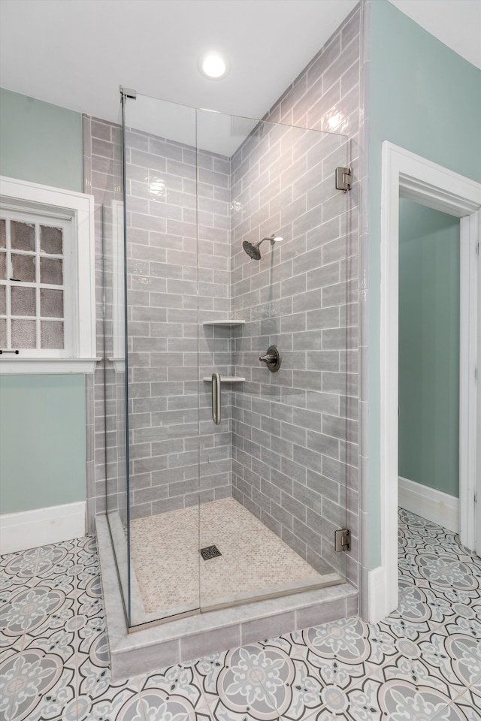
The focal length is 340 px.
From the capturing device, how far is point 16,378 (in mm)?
2006

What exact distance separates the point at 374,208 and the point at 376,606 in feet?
5.44

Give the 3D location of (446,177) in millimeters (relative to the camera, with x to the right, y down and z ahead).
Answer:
(1007, -893, 1677)

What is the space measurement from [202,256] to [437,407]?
1819 millimetres

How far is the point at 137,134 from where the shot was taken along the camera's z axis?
141 cm

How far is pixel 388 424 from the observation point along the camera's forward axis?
4.85 ft

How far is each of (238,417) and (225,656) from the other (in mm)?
930

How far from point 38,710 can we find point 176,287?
4.96 feet

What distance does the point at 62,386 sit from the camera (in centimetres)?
212

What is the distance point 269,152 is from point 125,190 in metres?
0.77

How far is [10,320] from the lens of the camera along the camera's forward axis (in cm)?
204

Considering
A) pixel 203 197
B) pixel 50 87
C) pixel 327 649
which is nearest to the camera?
pixel 327 649

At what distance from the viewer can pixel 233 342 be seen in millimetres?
1637

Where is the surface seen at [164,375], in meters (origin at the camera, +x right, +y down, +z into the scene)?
(-0.32, 0.07, 1.46)

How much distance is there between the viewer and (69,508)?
83.7 inches

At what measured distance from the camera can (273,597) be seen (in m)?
1.41

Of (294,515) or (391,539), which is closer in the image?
(391,539)

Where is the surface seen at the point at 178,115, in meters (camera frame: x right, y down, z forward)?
(-0.26, -1.04, 1.46)

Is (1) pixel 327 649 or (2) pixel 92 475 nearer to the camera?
(1) pixel 327 649

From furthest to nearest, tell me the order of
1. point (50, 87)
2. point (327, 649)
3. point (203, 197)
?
1. point (50, 87)
2. point (203, 197)
3. point (327, 649)

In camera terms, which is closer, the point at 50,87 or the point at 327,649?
the point at 327,649

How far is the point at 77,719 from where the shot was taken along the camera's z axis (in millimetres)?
1033

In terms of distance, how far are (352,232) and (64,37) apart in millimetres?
1674
